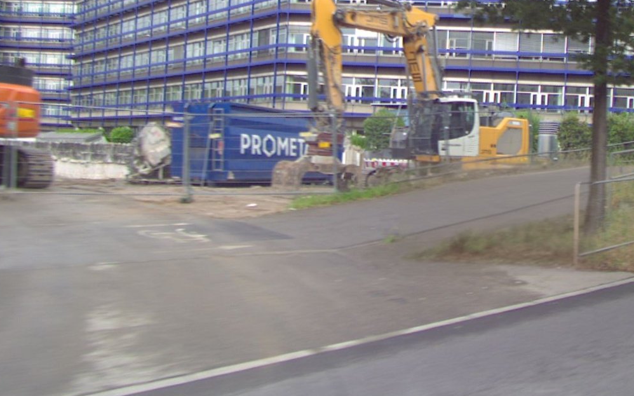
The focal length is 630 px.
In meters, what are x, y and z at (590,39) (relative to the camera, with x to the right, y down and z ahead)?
(5.04, -2.82, 11.04)

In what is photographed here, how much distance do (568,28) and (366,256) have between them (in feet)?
18.2

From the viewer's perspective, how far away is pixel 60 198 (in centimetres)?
1431

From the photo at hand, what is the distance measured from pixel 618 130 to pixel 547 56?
86.7 feet

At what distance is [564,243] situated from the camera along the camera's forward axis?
949 cm

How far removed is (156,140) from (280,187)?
21.9 ft

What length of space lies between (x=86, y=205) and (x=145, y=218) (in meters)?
2.25

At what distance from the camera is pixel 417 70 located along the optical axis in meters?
19.4

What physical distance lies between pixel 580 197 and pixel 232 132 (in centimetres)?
1188

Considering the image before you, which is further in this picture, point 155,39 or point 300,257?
point 155,39

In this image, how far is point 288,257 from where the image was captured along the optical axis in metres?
8.74

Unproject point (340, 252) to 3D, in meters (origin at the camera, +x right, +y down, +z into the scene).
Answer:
(0.35, 0.76, 9.19)

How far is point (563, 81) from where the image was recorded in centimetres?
4532

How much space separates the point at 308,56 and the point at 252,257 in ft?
32.3

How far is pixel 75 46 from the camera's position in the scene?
8295cm

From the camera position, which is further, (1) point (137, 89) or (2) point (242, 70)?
(1) point (137, 89)

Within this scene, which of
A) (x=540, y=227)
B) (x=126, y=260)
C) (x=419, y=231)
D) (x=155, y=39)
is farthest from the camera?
(x=155, y=39)

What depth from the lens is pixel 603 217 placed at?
10.4 m

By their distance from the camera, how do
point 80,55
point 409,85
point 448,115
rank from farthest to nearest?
point 80,55
point 409,85
point 448,115

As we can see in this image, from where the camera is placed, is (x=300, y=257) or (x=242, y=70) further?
(x=242, y=70)

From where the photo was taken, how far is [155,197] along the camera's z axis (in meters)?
15.2

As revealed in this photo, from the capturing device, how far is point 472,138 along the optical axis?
18883 millimetres

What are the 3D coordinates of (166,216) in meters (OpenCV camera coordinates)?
(-2.68, 0.31, 11.81)
